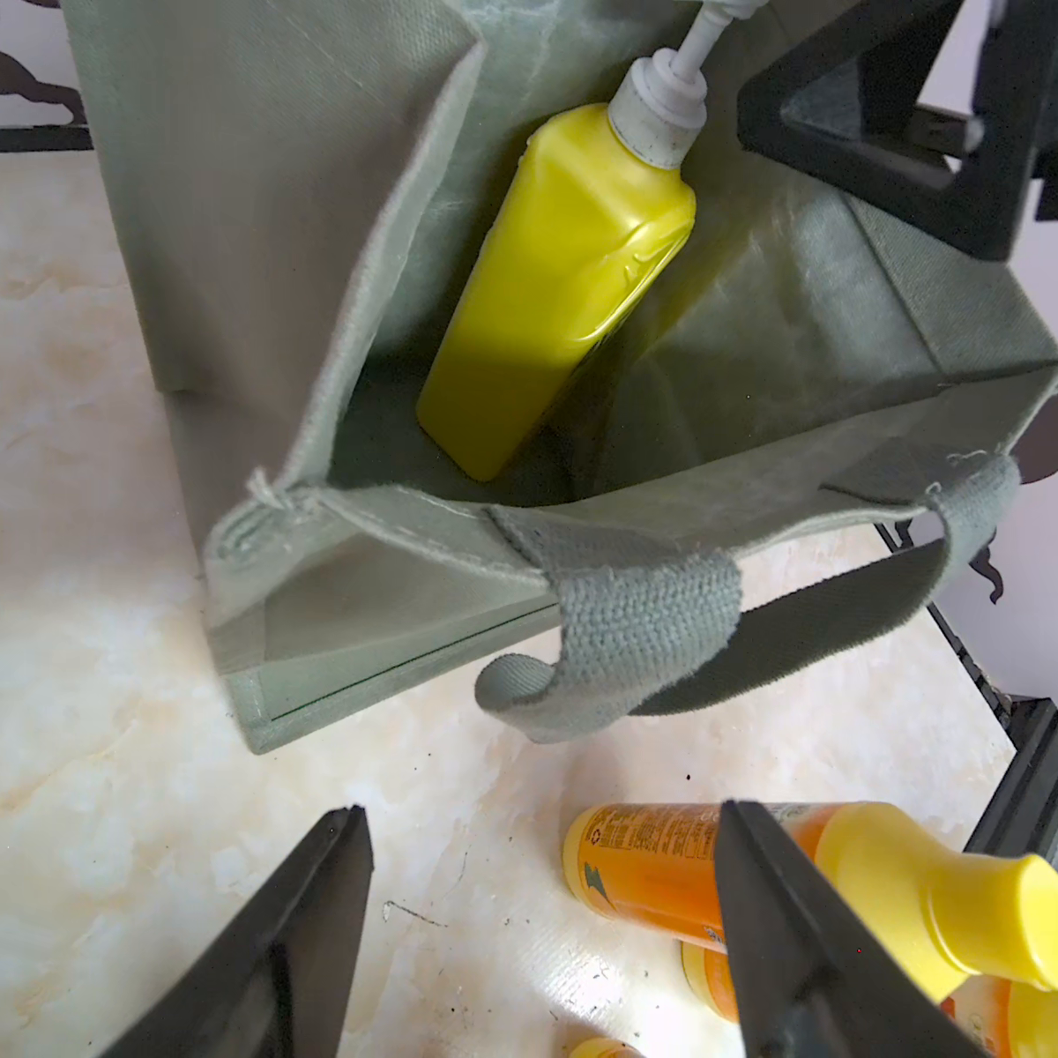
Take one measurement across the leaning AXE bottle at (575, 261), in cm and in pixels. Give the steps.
True span ≈ 24.1 cm
Edges: (480, 481), (669, 49)
Apparent span = √((669 − 480)² + (481 − 49)²) = 472 px
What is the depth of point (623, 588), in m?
0.098
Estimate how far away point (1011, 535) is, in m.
0.581
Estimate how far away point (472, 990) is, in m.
0.300
